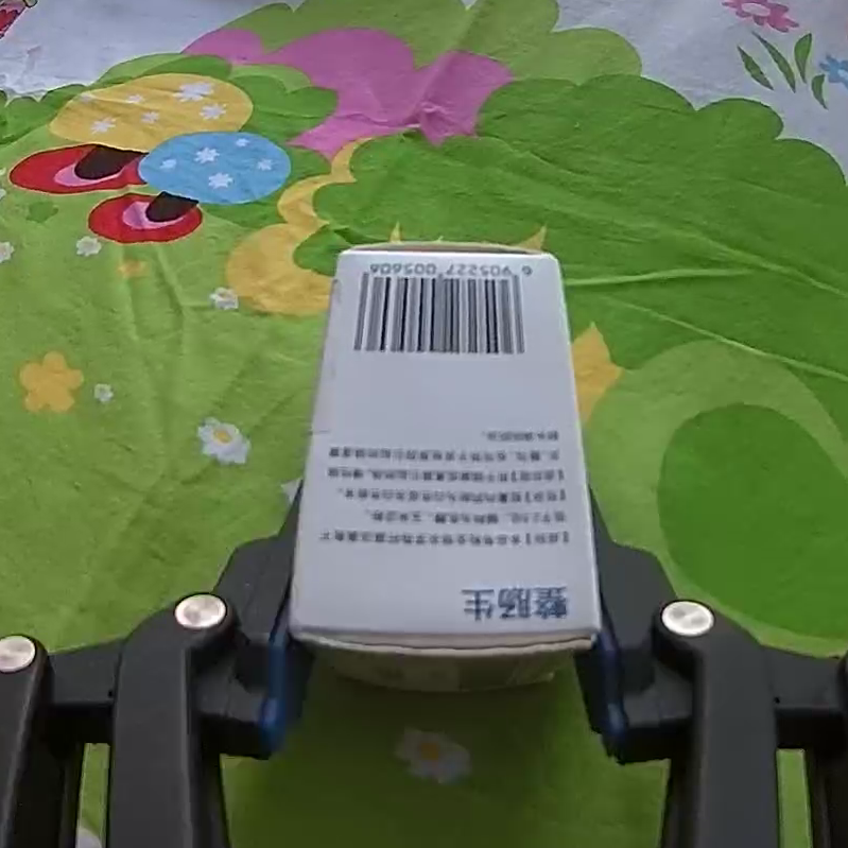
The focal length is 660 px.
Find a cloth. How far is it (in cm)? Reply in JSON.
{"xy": [811, 324], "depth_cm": 15.2}
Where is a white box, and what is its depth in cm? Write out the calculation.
Pixel: (445, 451)
Edge pixels: (308, 446), (584, 456)
Apparent size = sqrt((584 - 308)^2 + (456 - 446)^2) = 276 px
Real size: about 4.0 cm
Depth = focal length * real size / apparent size = 660 * 4.0 / 276 = 9.6 cm
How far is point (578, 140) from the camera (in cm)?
19.6
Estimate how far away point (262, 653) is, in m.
0.07
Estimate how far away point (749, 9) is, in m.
0.22
